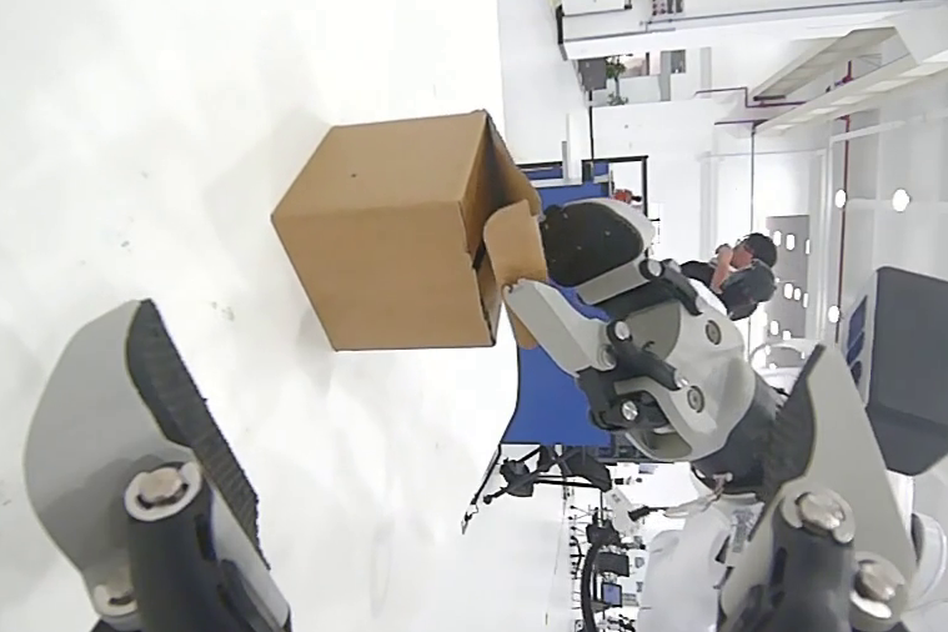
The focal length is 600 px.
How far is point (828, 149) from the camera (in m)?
6.109
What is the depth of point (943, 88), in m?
4.844
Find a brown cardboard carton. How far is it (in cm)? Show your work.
Location: (407, 225)
Endpoints: (285, 248), (536, 223)
Size in pixels = sqrt((536 - 285)^2 + (248 - 223)^2) = 252 px
Physical size: about 10.5 cm
Depth = focal length * physical size / size in pixels = 600 * 10.5 / 252 = 25.0 cm
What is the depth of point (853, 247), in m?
5.957
